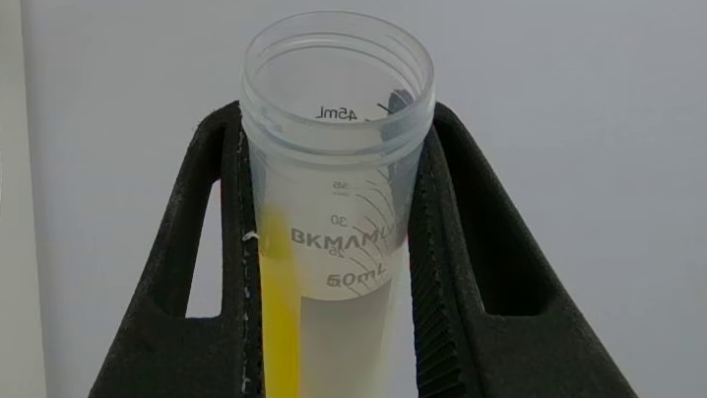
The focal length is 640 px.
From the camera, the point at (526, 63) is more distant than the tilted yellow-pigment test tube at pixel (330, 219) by 0.301 meters.
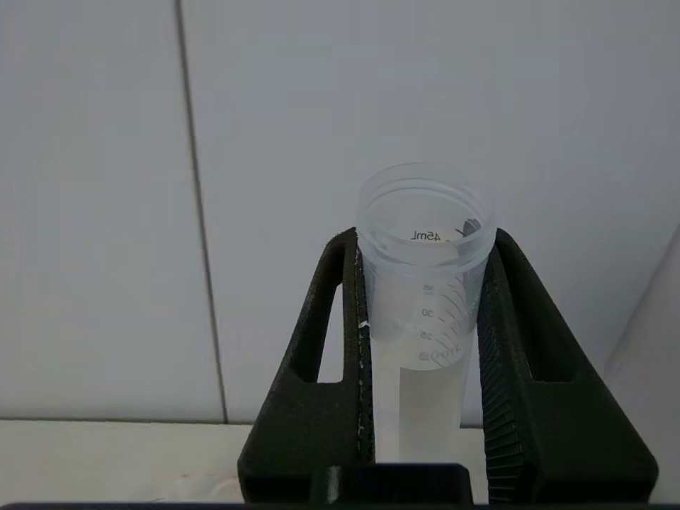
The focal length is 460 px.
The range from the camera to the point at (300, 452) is 0.094 meters.
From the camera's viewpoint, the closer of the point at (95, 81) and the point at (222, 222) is the point at (95, 81).
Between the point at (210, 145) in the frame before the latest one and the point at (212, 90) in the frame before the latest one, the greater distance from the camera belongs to the point at (212, 90) in the frame before the latest one.
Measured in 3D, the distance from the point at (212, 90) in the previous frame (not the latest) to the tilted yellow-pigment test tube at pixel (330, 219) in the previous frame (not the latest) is 0.322 meters.
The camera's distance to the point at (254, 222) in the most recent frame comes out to 0.366 meters.
